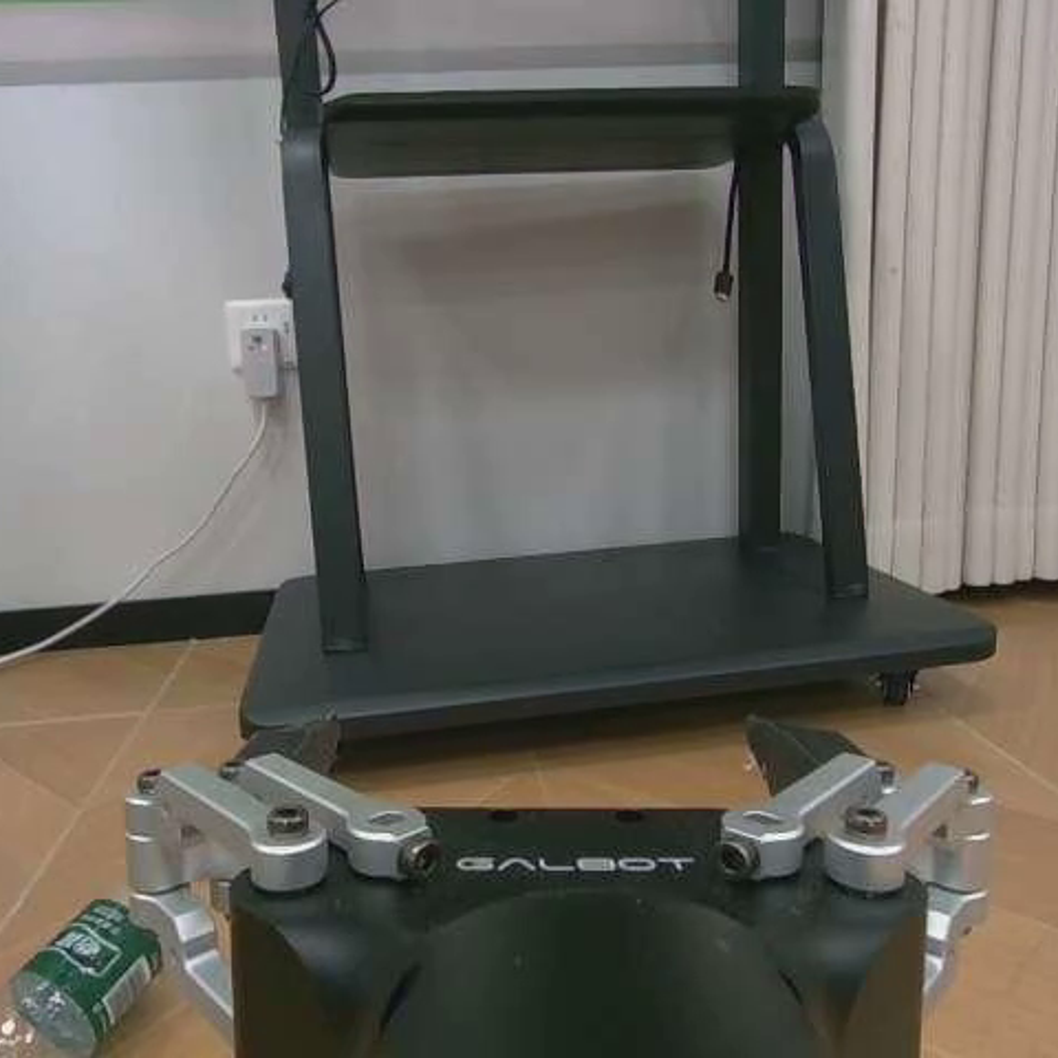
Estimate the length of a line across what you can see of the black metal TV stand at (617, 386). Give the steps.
Real size: about 55.3 cm
Edge pixels: (617, 91), (617, 704)
Size in the image = 704 - 91 = 613 px
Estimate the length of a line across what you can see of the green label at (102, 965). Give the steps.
Real size: about 5.6 cm
Edge pixels: (64, 930), (137, 997)
Size in the image = sqrt((137 - 64)^2 + (997 - 930)^2) = 99 px
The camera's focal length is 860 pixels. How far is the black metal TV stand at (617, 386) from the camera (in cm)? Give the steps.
Depth = focal length * real size / size in the image = 860 * 55.3 / 613 = 77.6 cm
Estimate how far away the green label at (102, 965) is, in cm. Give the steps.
Depth = focal length * real size / size in the image = 860 * 5.6 / 99 = 48.6 cm
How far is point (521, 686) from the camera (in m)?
0.740
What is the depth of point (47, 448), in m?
1.084
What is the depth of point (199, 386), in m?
1.088
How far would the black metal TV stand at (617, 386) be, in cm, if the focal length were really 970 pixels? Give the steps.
Depth = focal length * real size / size in the image = 970 * 55.3 / 613 = 87.5 cm
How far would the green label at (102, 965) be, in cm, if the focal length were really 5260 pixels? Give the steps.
Depth = focal length * real size / size in the image = 5260 * 5.6 / 99 = 297.5 cm
